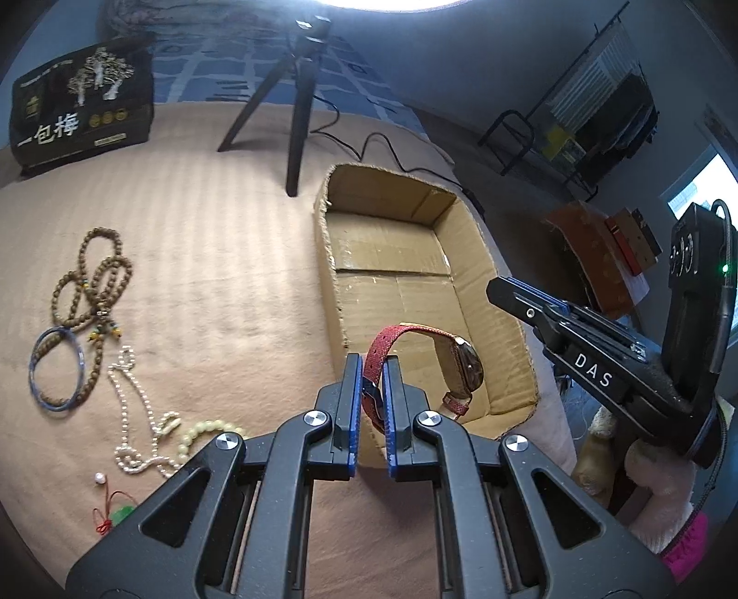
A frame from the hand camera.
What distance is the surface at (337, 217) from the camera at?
approx. 0.294m
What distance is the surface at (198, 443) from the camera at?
approx. 0.149m
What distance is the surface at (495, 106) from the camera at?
approx. 1.592m
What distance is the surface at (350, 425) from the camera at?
approx. 0.077m
